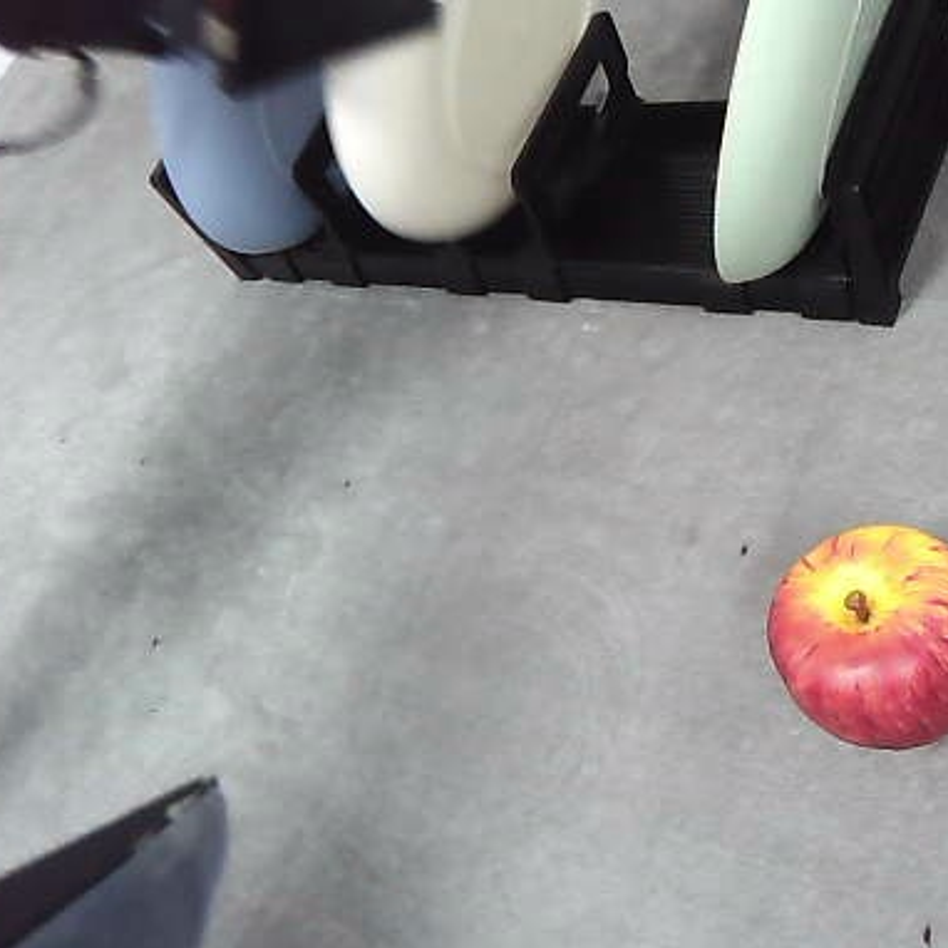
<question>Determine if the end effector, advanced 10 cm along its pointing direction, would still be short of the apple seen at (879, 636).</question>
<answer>yes</answer>
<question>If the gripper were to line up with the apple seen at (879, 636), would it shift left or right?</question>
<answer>Right, I think.</answer>
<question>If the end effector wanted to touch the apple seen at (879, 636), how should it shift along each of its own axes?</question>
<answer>The gripper should go 8.2 cm right, 6.7 cm down and 20.6 cm forward.</answer>
